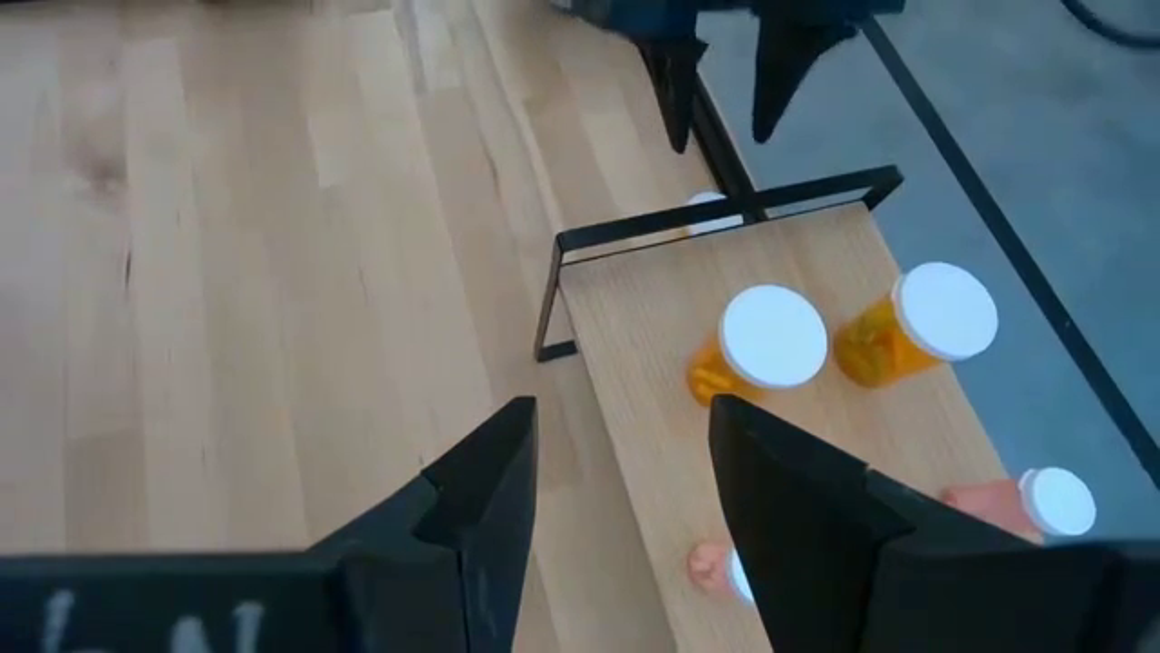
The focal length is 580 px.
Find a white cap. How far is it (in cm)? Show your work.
Position in the image: (774, 343)
Opposite edges: (720, 336), (825, 336)
Apparent size = 825 − 720 = 105 px
Actual size ≈ 4.6 cm
Depth = focal length × actual size / apparent size = 580 × 4.6 / 105 = 25.4 cm
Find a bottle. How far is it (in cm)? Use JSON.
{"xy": [928, 327], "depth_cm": 25.9}
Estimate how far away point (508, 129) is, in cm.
52.2
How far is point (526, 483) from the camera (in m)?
0.084
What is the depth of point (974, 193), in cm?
159.1
